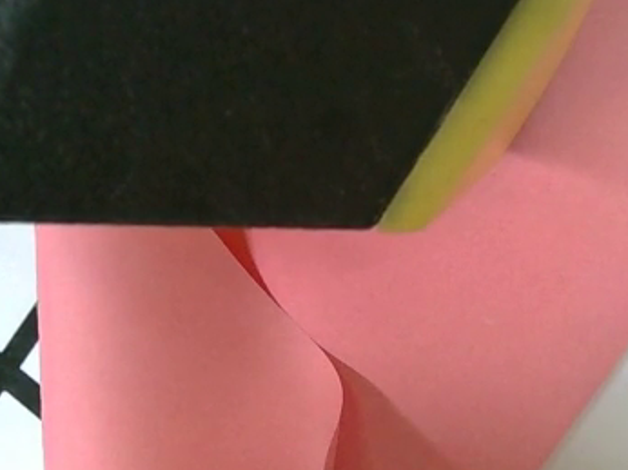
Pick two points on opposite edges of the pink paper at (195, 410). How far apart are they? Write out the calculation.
Physical size ~ 4.4 cm
Opposite edges: (44, 415), (338, 406)
Size in pixels = sqrt((338 - 44)**2 + (415 - 406)**2) = 294 px
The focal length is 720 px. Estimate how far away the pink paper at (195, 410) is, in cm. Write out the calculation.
Distance from the camera = focal length * physical size / size in pixels = 720 * 4.4 / 294 = 10.8 cm
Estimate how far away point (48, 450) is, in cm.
10.6
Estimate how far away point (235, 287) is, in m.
0.10
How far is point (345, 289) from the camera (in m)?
0.10
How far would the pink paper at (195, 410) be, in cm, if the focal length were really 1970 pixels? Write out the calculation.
Distance from the camera = focal length * physical size / size in pixels = 1970 * 4.4 / 294 = 29.5 cm
